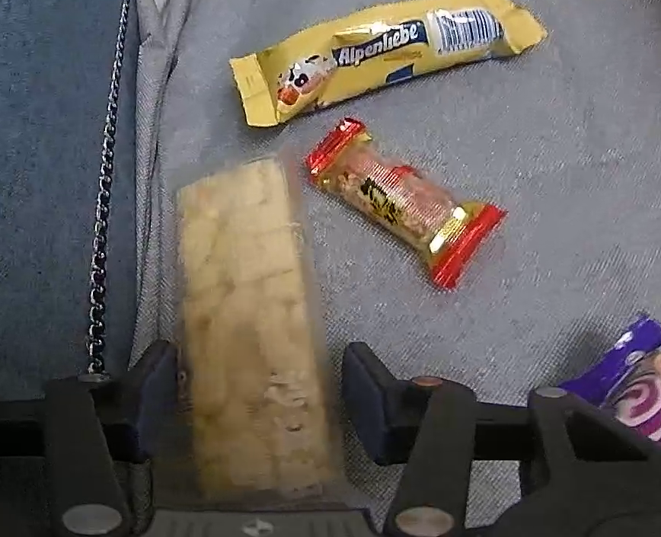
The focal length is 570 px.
The actual distance between the spot at pixel column 22, row 77 and the spot at pixel column 537, row 185 is close to 17.2 centimeters.
From the lens, the spot at pixel column 22, row 77 is about 14.6 centimeters away.
The spot at pixel column 324, row 449 lies at roughly 13.7 centimeters from the camera.
As far as I can tell, the spot at pixel column 537, row 185 is 18.6 centimeters from the camera.
The spot at pixel column 416, row 222 is at a depth of 18.1 centimeters.
